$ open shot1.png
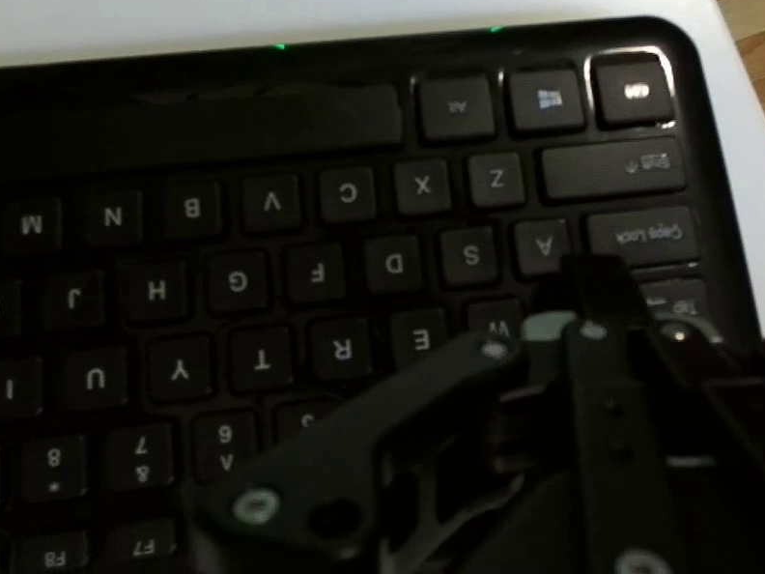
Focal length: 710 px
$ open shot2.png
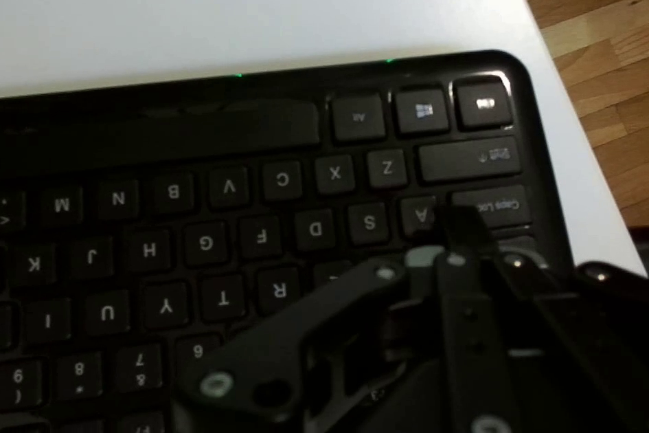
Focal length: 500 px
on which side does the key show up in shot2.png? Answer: left
